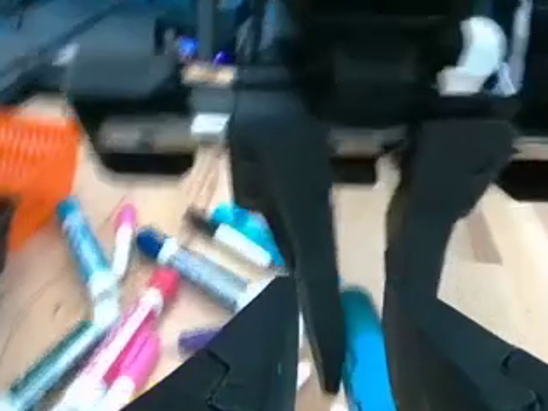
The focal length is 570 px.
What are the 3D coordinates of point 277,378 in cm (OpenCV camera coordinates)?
(0.0, 2.2, 7.0)

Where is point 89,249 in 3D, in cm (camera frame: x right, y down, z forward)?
(-12.4, 3.0, 38.4)

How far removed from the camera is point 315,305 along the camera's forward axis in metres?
0.156

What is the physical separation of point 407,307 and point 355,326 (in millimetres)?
70

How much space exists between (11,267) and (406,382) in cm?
35.8

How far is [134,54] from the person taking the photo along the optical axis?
171 mm

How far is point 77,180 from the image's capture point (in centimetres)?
49.5

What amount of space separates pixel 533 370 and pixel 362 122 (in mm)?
118

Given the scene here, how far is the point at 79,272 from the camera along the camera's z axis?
0.387 m

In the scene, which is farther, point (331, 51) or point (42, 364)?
point (42, 364)

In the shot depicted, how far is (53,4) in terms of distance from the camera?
13.768 ft

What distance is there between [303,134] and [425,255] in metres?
0.049

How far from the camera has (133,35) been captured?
3669 millimetres

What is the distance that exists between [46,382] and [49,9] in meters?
4.403

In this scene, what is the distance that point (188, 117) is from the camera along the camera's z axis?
18.4cm

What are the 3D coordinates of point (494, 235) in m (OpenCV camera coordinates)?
(0.188, 0.026, 0.473)

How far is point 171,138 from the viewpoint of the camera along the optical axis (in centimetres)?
18.7

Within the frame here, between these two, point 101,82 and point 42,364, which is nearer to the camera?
point 101,82

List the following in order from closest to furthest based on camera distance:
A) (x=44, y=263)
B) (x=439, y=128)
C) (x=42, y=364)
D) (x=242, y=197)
(x=439, y=128) → (x=242, y=197) → (x=42, y=364) → (x=44, y=263)

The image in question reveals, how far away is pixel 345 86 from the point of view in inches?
6.56

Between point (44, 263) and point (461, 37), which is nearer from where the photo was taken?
point (461, 37)

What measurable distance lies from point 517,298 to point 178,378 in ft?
1.268

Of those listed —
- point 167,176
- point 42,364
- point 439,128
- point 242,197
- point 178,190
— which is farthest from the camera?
point 178,190
